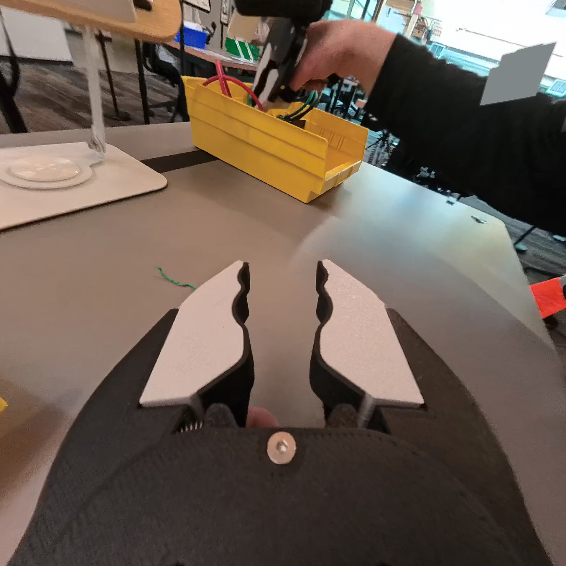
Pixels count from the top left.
depth reading for point <412, 241>	400 mm.
distance point <323, 398> to point <412, 241>	399 mm.
lens-to-point <523, 299> distance	352 mm.
point <545, 511> range from camera	162 mm.
